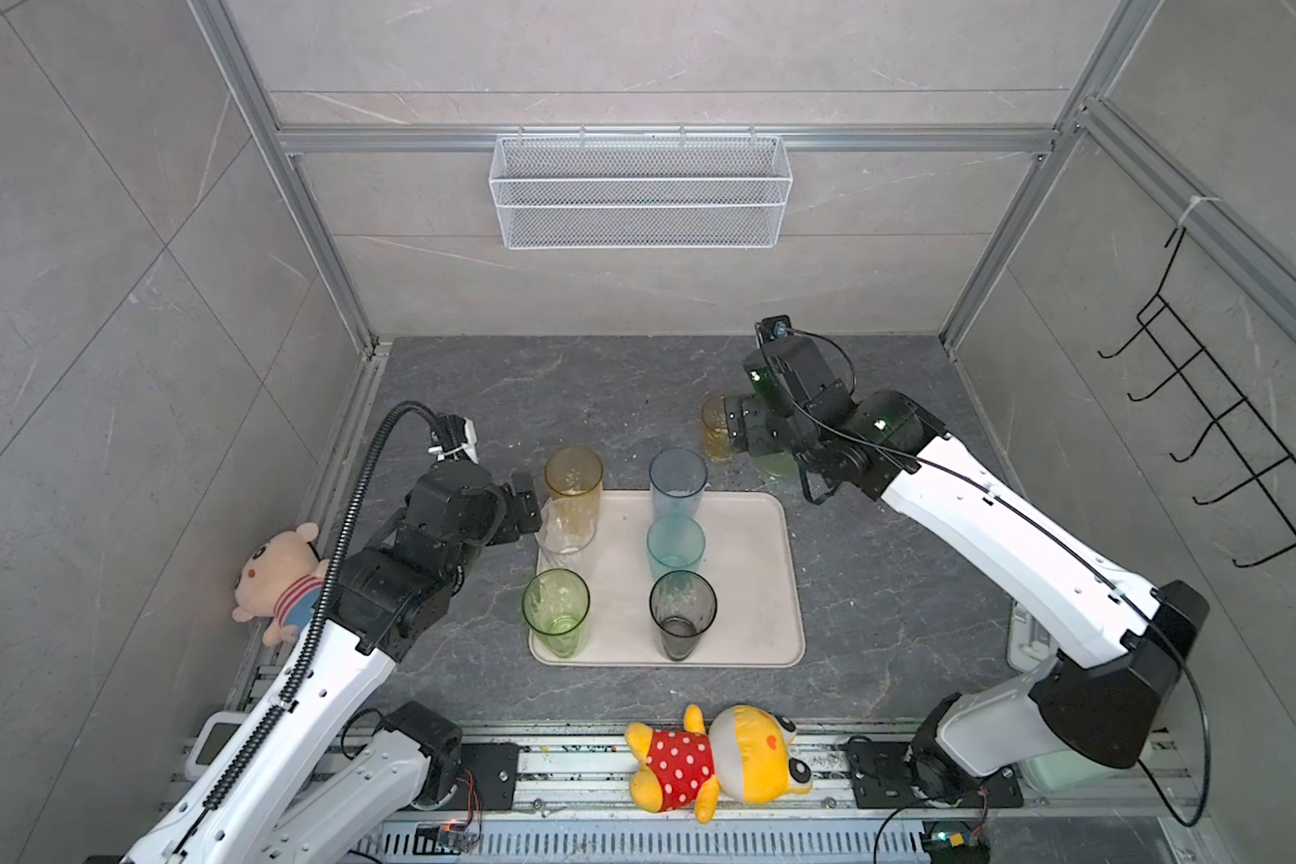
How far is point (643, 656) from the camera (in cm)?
83.9
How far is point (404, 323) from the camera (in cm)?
124.2
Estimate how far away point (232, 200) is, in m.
0.87
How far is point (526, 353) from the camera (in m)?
1.22
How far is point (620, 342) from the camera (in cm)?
123.3
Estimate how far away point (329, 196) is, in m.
1.03
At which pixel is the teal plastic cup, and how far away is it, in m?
(668, 549), 0.916 m
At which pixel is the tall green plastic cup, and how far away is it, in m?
(556, 613), 0.852 m
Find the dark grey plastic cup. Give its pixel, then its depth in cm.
(684, 604), 71.6 cm
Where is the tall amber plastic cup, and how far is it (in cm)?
(573, 495), 85.2 cm
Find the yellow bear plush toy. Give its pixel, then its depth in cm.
(749, 754), 69.1 cm
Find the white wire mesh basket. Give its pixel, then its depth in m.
(546, 196), 0.906 m
